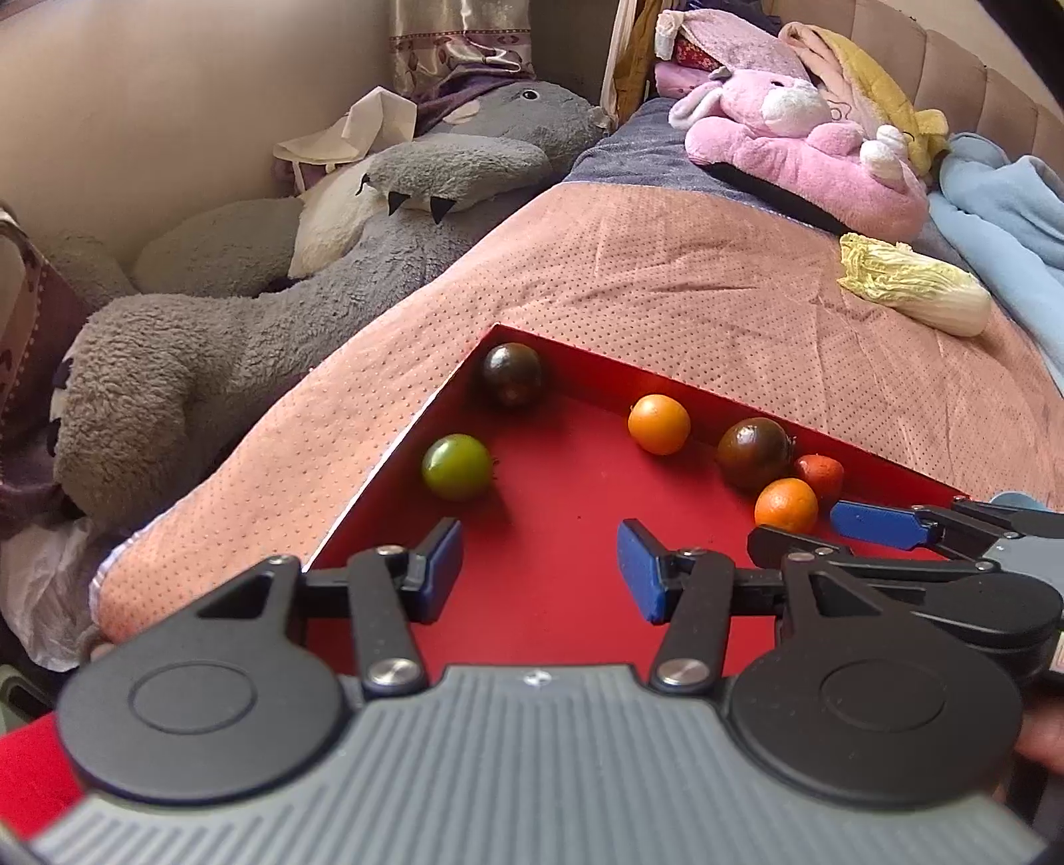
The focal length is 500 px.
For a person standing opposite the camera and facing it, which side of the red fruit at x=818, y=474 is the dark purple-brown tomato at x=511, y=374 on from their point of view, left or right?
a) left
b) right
b)
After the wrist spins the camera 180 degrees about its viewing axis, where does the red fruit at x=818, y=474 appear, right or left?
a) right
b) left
b)
